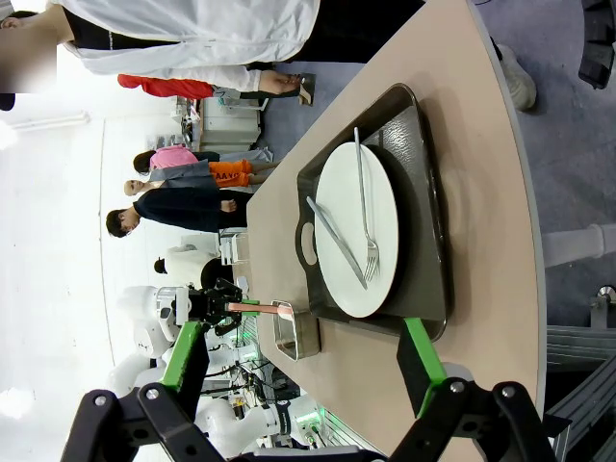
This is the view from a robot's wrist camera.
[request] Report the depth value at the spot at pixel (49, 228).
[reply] approximately 4.04 meters
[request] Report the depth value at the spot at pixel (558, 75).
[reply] approximately 0.84 meters
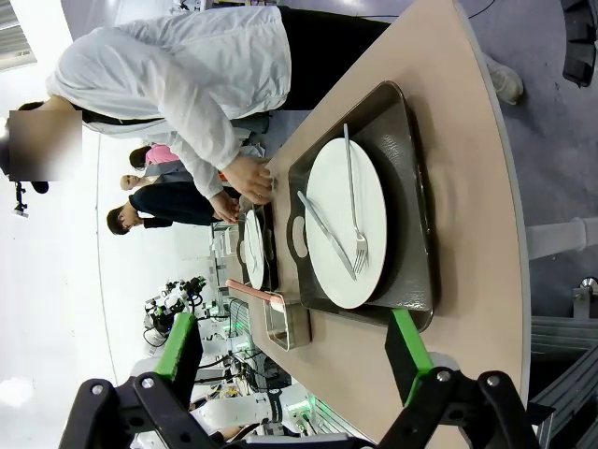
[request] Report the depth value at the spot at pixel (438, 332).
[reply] approximately 0.35 meters
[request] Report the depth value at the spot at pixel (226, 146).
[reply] approximately 0.69 meters
